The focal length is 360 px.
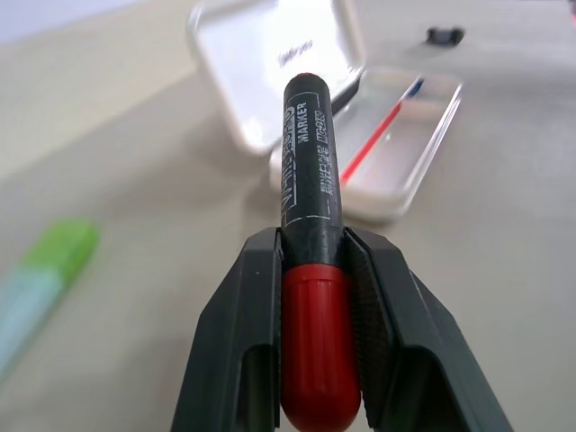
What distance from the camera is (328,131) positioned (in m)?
0.122

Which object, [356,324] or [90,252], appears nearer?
[356,324]

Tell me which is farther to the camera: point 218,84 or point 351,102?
point 351,102

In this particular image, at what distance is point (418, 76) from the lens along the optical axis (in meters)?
0.334

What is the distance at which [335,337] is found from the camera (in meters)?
0.072

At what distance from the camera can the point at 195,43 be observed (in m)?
0.195

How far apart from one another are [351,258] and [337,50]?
258 mm

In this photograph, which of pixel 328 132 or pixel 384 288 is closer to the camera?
pixel 384 288

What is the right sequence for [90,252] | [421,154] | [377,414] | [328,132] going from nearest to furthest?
[377,414] < [328,132] < [90,252] < [421,154]

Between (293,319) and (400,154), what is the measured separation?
20.7 cm

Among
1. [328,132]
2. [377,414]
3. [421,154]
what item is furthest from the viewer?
[421,154]

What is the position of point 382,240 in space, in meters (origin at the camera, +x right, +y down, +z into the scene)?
(0.023, 0.006, 0.086)

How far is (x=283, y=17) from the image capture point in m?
0.245

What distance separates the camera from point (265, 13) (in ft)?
0.758

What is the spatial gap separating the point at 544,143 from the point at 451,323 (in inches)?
10.84

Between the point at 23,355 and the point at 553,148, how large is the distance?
0.353 m

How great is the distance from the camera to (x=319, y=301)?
0.075 meters

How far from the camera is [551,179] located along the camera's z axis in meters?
0.232

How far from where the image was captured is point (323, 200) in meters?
0.101

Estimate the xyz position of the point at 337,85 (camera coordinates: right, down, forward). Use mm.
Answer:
(42, -108, 289)

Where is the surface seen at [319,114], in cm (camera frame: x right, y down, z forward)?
(1.2, -3.6, 12.5)

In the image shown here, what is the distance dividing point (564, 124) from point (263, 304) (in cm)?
33.3

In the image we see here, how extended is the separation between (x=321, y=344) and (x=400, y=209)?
0.149 m
